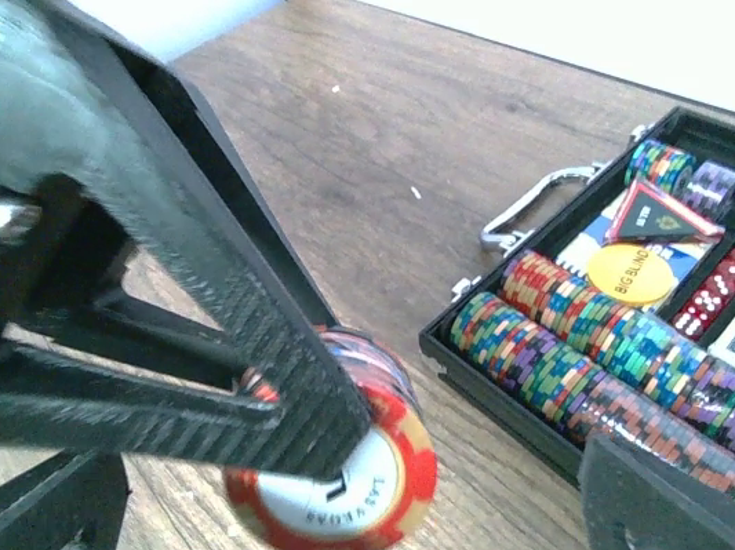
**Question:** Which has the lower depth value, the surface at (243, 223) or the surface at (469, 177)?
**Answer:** surface at (243, 223)

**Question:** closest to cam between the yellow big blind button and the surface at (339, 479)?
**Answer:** surface at (339, 479)

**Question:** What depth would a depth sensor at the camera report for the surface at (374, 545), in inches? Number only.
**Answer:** 4.0

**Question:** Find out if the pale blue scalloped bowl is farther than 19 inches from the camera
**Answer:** not visible

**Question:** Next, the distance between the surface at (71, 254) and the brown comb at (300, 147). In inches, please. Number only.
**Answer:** not in view

